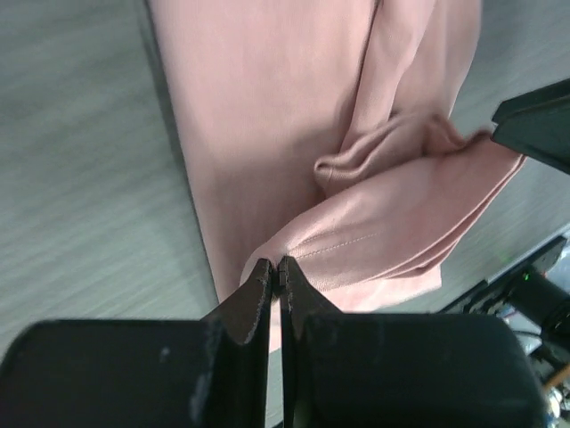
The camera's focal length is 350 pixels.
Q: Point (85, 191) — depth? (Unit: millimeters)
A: 153
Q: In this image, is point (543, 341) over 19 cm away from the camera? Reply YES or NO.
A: YES
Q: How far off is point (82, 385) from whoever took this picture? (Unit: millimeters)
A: 30
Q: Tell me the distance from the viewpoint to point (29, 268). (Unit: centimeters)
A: 16
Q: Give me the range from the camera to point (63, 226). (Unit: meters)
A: 0.16
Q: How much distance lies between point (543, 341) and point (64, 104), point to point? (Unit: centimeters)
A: 57
